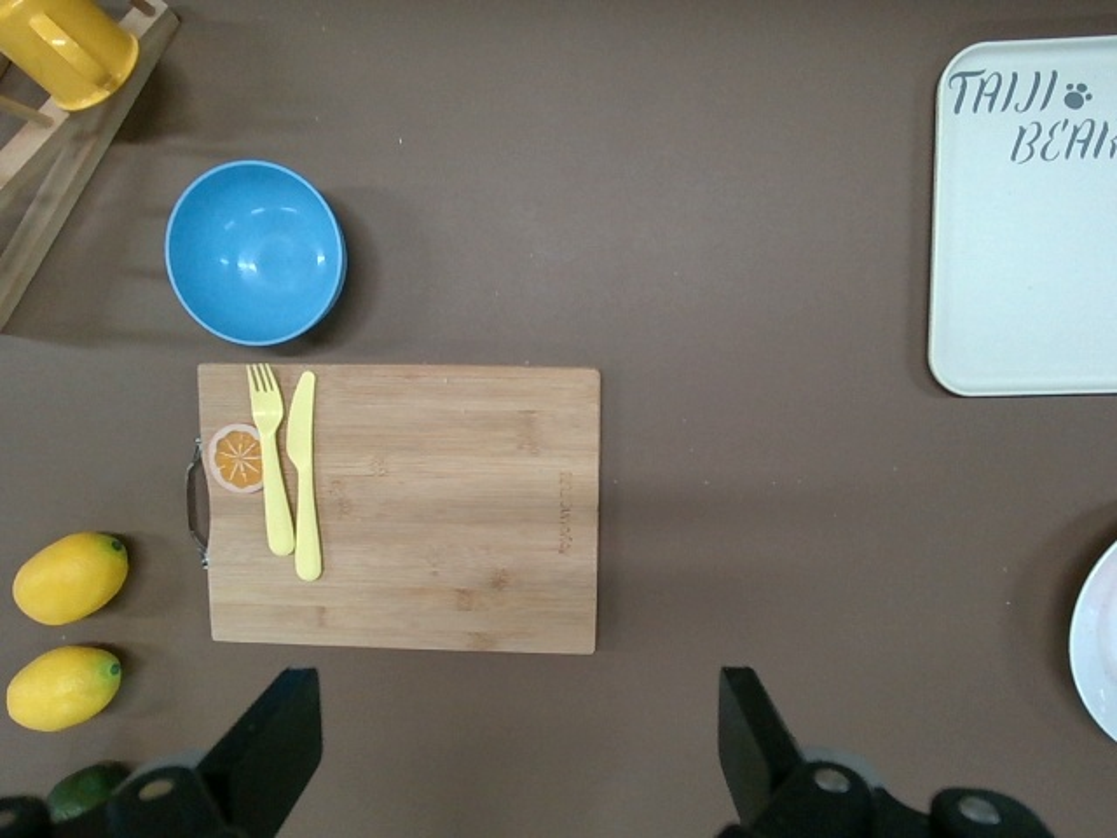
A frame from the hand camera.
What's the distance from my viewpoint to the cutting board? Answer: 22.0 inches
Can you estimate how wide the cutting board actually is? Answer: 9.4 inches
